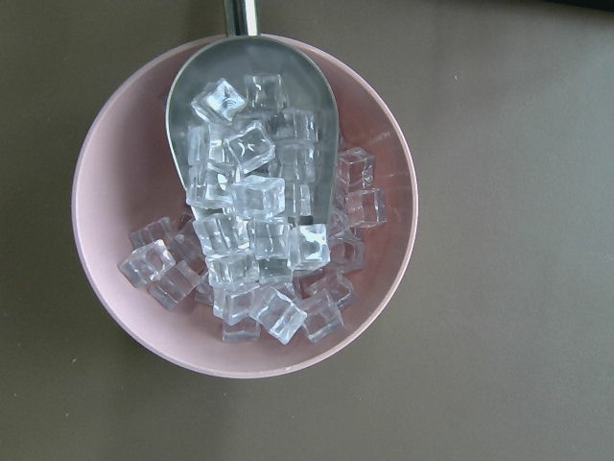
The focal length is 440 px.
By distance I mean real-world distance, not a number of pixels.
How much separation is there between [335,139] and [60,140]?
23.6 centimetres

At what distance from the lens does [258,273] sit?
26.9cm

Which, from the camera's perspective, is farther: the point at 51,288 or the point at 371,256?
the point at 51,288

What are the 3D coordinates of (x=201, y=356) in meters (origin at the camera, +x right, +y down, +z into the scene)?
(-0.063, 0.076, 0.264)

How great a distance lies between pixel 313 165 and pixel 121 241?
0.446ft

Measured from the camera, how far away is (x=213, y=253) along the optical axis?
0.262 metres

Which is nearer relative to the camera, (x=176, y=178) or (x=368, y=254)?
(x=368, y=254)

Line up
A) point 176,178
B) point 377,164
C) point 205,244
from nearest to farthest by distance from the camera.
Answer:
point 205,244, point 377,164, point 176,178

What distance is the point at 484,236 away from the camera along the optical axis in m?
0.354

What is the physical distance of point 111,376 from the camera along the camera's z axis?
34.8 cm

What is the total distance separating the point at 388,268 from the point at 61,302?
257 millimetres

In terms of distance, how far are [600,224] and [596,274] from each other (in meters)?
0.040

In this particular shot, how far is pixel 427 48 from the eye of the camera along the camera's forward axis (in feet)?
1.168

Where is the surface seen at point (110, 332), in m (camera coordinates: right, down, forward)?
(-0.155, 0.081, 0.349)

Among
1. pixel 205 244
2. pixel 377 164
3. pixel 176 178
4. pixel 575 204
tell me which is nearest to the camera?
pixel 205 244

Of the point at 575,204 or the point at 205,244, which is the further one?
the point at 575,204

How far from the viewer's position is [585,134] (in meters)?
0.357

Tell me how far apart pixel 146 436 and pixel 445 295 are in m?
0.260

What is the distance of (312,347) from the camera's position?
0.266m

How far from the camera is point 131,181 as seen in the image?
0.299 meters

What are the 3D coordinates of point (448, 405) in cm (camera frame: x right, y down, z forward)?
(11.1, 14.0, 35.0)

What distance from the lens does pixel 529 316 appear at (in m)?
0.353

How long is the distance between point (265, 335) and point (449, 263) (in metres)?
0.158
